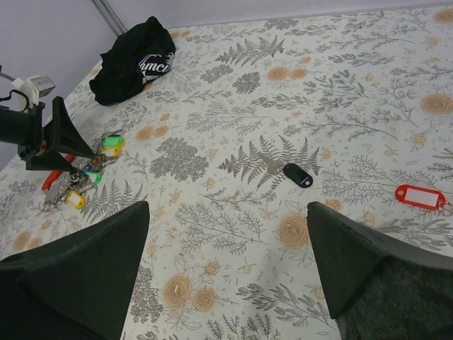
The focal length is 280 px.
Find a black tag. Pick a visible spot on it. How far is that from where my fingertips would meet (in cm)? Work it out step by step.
Where the fingertips would meet: at (227, 207), depth ≈ 14.9 cm
Black tag: at (296, 175), depth ≈ 38.6 cm
Ahead = object depth − fingertip depth = 38.6 − 14.9 = 23.7 cm
Right of the fingertips ≈ 9.5 cm
Down from the fingertips ≈ -1.6 cm
Total distance = √(ahead² + right² + down²) = √(23.7² + 9.5² + (-1.6)²) = 25.6 cm
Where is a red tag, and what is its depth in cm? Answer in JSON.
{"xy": [420, 195], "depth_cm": 31.3}
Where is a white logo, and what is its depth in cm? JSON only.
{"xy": [156, 66], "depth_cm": 63.4}
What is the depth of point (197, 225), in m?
0.400
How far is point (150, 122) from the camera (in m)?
0.574
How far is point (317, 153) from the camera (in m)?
0.399
